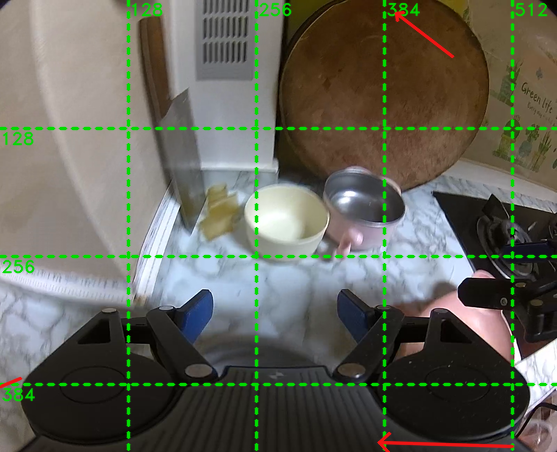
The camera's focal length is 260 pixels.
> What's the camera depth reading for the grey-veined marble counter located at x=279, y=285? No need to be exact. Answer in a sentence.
The grey-veined marble counter located at x=279, y=285 sits 33 cm from the camera.
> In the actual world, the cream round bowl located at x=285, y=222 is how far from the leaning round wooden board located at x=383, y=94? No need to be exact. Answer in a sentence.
The leaning round wooden board located at x=383, y=94 lies at a distance from the cream round bowl located at x=285, y=222 of about 25 cm.
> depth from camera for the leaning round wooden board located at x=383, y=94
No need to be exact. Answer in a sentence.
The distance from the camera to the leaning round wooden board located at x=383, y=94 comes out to 32 cm.
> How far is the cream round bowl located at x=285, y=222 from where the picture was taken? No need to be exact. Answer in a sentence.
In camera coordinates, the cream round bowl located at x=285, y=222 has a depth of 41 cm.
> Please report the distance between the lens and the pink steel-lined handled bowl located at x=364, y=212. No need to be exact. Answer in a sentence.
The depth of the pink steel-lined handled bowl located at x=364, y=212 is 40 cm.
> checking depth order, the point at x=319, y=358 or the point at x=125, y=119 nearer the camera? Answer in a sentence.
Of the point at x=319, y=358 and the point at x=125, y=119, the camera is closer to the point at x=125, y=119.
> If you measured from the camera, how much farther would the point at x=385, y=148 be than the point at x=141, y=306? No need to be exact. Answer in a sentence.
Relative to the point at x=141, y=306, the point at x=385, y=148 is further back by 16 cm.
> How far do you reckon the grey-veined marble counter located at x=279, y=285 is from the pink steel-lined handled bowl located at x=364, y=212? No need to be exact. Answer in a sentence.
As the crow flies, the grey-veined marble counter located at x=279, y=285 to the pink steel-lined handled bowl located at x=364, y=212 is 19 cm.
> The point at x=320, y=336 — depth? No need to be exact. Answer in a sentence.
The point at x=320, y=336 appears at a camera distance of 29 cm.
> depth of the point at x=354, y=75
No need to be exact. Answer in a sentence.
Seen from the camera, the point at x=354, y=75 lies at a depth of 30 cm.
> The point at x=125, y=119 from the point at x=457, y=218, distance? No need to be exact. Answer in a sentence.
distance from the point at x=125, y=119 to the point at x=457, y=218 is roughly 59 cm
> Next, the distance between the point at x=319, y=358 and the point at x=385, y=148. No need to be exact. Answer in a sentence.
The point at x=319, y=358 and the point at x=385, y=148 sit about 34 cm from each other.
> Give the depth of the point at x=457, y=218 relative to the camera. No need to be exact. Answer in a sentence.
The depth at the point at x=457, y=218 is 45 cm.
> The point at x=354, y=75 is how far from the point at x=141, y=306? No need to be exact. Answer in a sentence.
A string stretched from the point at x=141, y=306 to the point at x=354, y=75 would measure 39 cm.
